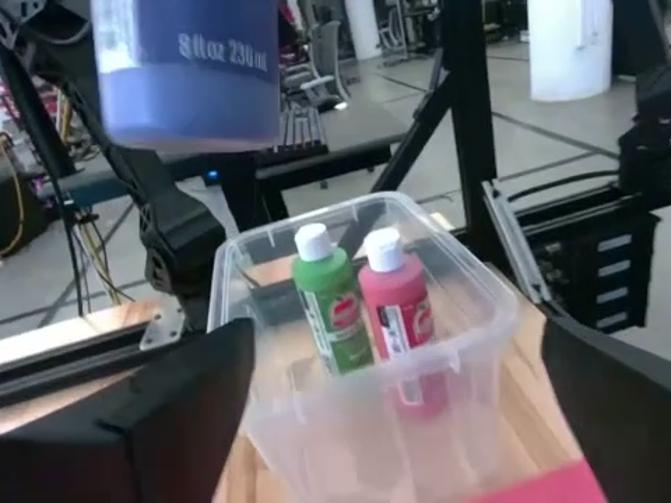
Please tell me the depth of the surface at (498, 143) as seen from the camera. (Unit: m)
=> 3.57
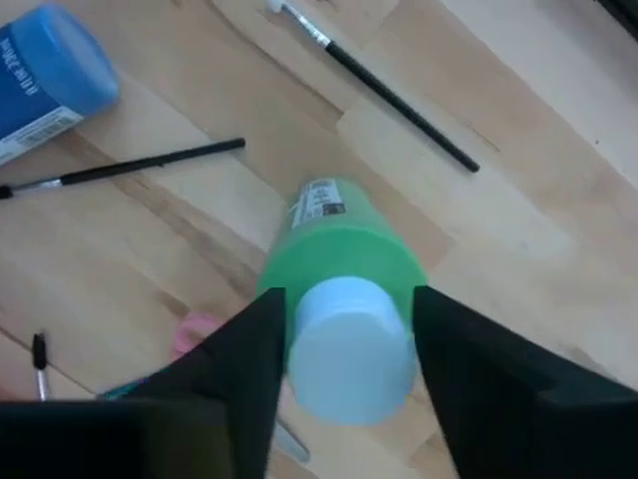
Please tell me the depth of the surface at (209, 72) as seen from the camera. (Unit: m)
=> 0.23
